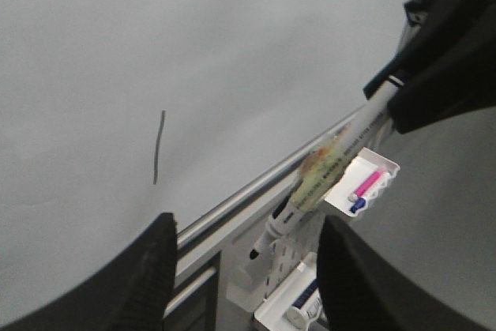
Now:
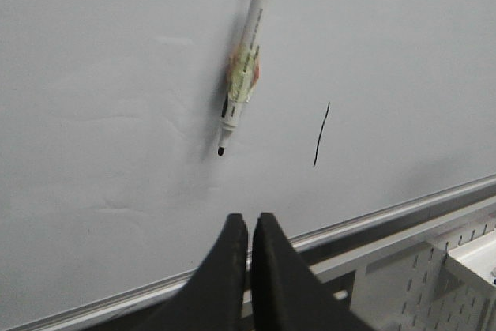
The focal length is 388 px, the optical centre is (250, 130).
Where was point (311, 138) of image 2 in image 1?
[145, 156]
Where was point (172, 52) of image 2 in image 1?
out of view
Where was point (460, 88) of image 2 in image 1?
[314, 44]
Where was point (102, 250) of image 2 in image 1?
out of view
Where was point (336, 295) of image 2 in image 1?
[204, 275]
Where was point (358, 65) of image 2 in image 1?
[193, 54]
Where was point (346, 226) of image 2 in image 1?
[205, 219]
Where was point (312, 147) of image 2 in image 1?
[148, 164]
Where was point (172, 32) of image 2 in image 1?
out of view
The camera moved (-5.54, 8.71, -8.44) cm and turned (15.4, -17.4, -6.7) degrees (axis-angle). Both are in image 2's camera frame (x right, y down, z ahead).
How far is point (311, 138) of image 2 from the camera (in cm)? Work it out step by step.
Match in image 1: (145, 156)
Lens distortion: small
Corrected for the turn = (145, 156) rotated by (-15.4, 17.4, 6.7) degrees = (255, 257)
Parallax in y = 257 − 138 = 119 px
Pixels from centre = 257 − 130 = 127 px
Depth = (focal length × move down − pixels from centre × move ahead) ÷ parallax = (388 × 8.71 − 127 × (-8.44)) ÷ 119 = (3379.48 − (-1071.88)) ÷ 119 = 4451.36 ÷ 119 = 37.4 cm
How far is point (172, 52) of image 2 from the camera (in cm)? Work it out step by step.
Match in image 1: out of view, so can't triangulate
Depth by eye ≈ 27.3 cm
